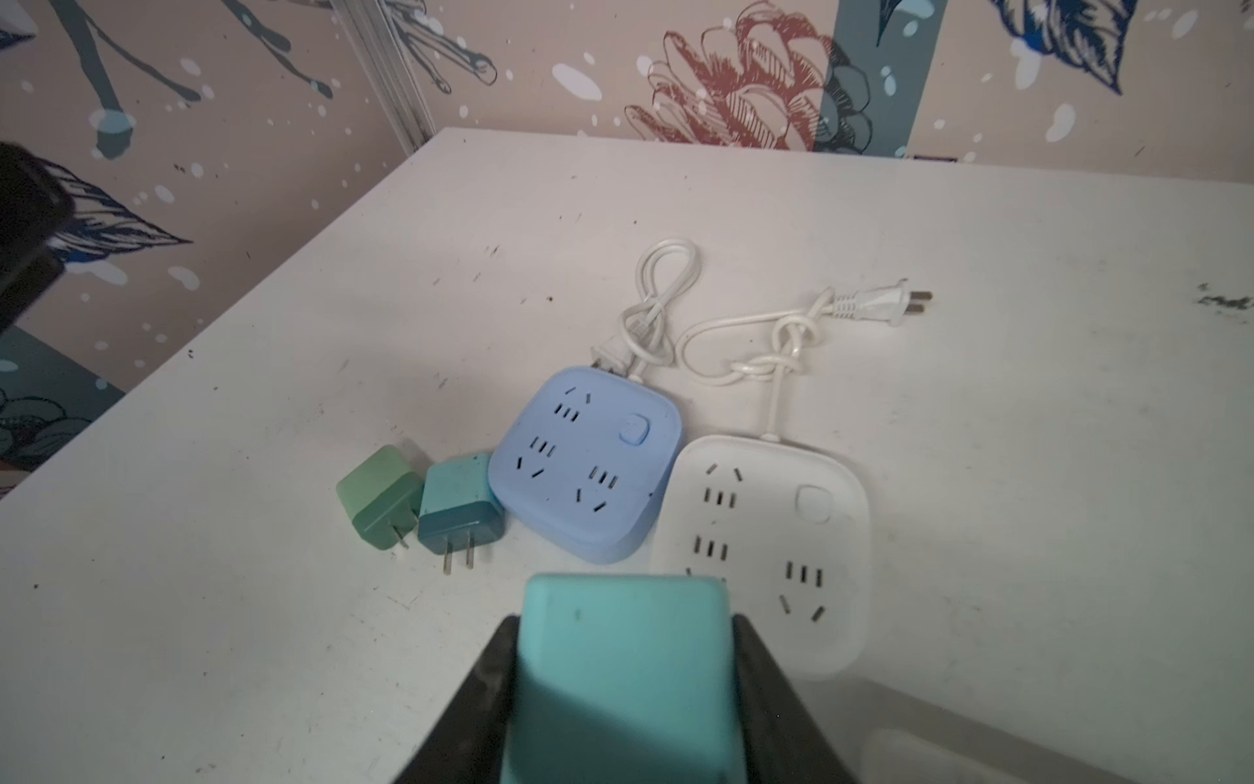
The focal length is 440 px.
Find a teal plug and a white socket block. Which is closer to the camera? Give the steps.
Teal plug: pixel (458, 511), depth ≈ 24.5 cm
White socket block: pixel (766, 543), depth ≈ 20.8 cm
Compare the depths: 20.8 < 24.5
Closer: white socket block
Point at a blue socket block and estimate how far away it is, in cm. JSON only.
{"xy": [586, 461], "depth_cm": 24.8}
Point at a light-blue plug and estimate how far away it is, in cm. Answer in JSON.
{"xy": [621, 685], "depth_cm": 7.6}
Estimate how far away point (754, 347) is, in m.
0.317
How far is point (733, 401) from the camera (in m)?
0.293
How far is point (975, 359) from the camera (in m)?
0.285
